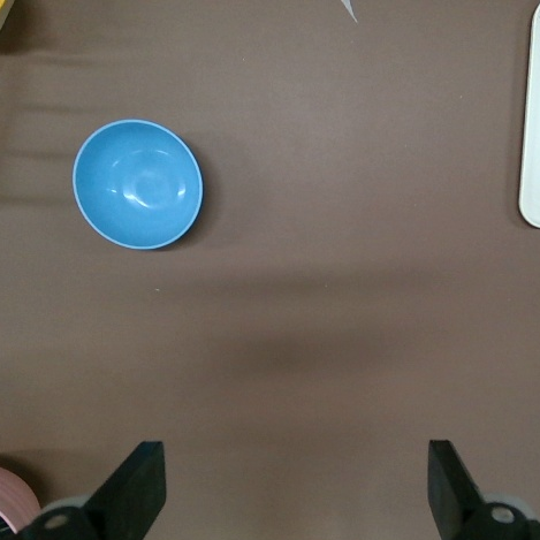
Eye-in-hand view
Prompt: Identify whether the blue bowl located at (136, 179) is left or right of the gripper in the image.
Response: Left.

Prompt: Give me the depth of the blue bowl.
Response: Approx. 19.8 inches.

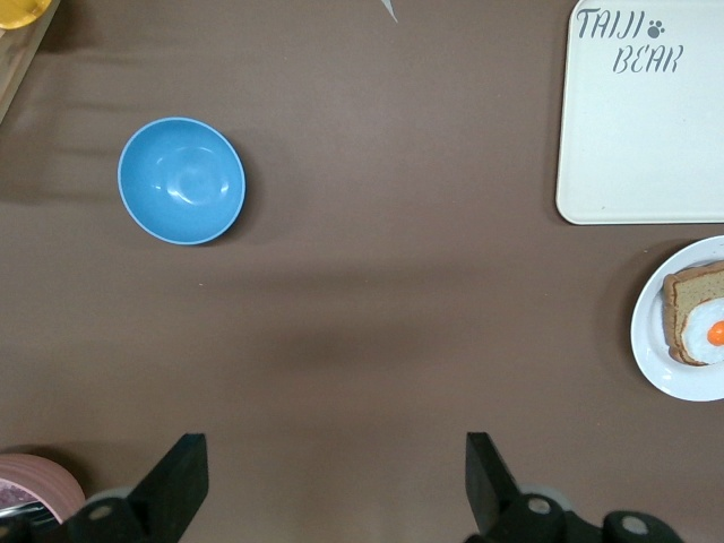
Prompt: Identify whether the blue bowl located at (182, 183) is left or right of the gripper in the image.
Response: Left.

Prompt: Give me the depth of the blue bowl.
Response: Approx. 20.0 inches.

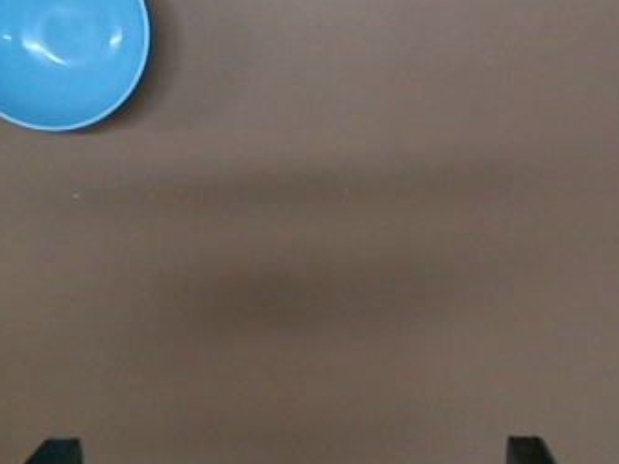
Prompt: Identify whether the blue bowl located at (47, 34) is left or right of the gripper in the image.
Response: Left.

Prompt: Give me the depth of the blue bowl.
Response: Approx. 20.0 inches.

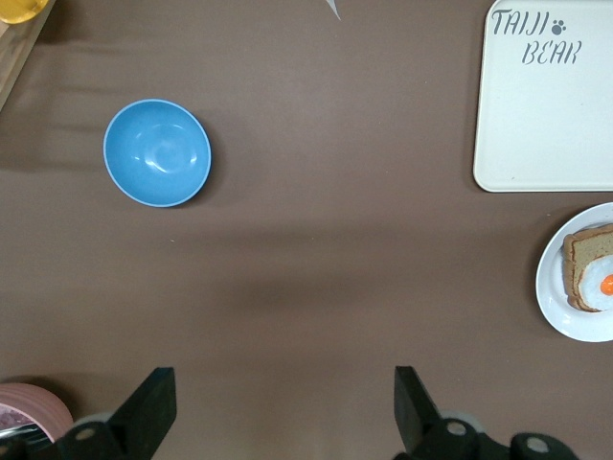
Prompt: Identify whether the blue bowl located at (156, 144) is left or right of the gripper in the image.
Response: Left.

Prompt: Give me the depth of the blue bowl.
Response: Approx. 19.8 inches.

